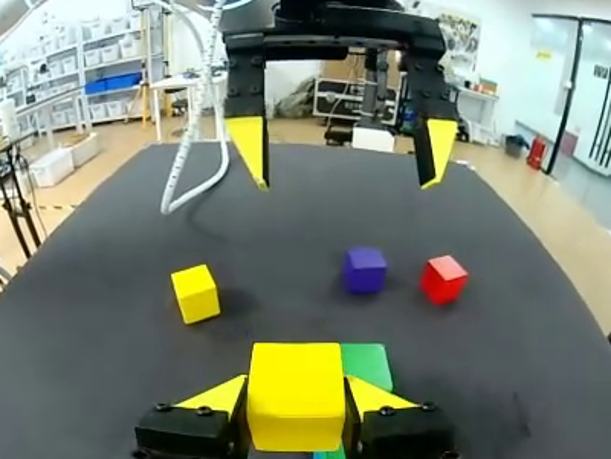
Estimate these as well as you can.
Query: I want the one farther from the camera, the yellow cube at (295, 389) or the purple cube at (364, 266).
[A] the yellow cube [B] the purple cube
Result: B
Query: What's the grasp width for the purple cube at (364, 266)?
[A] 1.4 inches [B] 2.8 inches
Result: A
Query: Give me the depth of the red cube at (445, 277).
[A] 20.2 inches [B] 10.4 inches [C] 5.4 inches
Result: B
